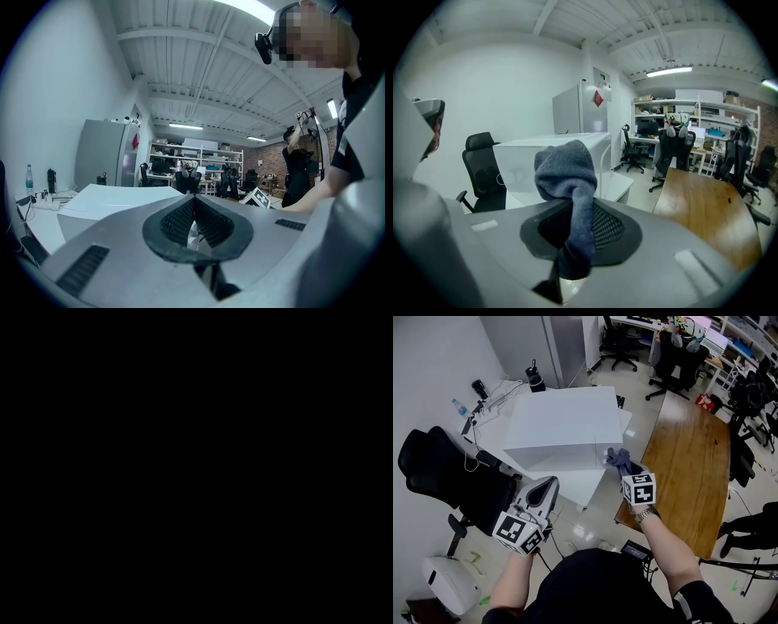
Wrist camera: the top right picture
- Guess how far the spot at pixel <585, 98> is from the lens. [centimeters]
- Approximately 80.5 centimeters.
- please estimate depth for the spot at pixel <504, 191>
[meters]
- About 0.813 meters from the camera.
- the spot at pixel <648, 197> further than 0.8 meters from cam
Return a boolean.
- true
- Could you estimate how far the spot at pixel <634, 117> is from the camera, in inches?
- Approximately 104.3 inches.
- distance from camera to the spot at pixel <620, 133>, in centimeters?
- 204.8 centimeters.
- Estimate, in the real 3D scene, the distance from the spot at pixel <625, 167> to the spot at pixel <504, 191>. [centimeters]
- approx 250.1 centimeters
